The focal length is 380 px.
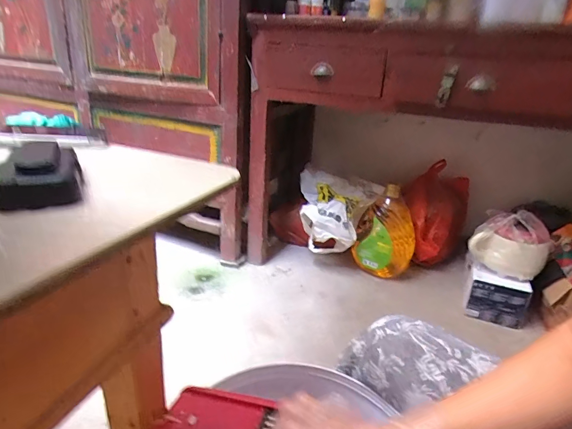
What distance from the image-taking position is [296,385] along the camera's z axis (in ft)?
1.781

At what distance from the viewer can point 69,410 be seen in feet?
0.940

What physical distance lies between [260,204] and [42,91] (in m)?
0.919

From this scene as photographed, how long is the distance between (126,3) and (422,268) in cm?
128.7

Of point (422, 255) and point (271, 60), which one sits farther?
point (422, 255)

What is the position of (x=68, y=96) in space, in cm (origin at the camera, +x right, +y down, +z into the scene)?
(-78.4, -42.6, 135.7)

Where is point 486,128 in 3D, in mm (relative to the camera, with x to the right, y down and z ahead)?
(761, -325, 1430)

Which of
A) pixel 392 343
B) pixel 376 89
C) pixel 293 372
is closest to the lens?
pixel 392 343

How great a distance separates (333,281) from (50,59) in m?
1.253

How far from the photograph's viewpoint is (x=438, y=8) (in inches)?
51.14

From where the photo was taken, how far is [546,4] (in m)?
1.106

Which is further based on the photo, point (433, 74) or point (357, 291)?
point (357, 291)

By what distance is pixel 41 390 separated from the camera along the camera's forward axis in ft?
0.883

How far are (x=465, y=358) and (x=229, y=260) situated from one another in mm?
1037

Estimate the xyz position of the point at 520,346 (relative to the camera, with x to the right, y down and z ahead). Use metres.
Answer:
(0.690, 0.387, 1.108)

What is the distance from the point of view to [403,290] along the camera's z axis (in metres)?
1.265

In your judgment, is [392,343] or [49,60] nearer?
[392,343]

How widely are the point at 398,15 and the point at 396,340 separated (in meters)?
1.263

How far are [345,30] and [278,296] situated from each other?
2.738ft

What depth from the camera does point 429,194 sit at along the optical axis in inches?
56.29

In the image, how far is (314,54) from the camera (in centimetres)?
104.2

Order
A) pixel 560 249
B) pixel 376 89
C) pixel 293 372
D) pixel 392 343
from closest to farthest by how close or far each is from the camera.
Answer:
1. pixel 392 343
2. pixel 293 372
3. pixel 376 89
4. pixel 560 249

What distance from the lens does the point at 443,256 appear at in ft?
4.547
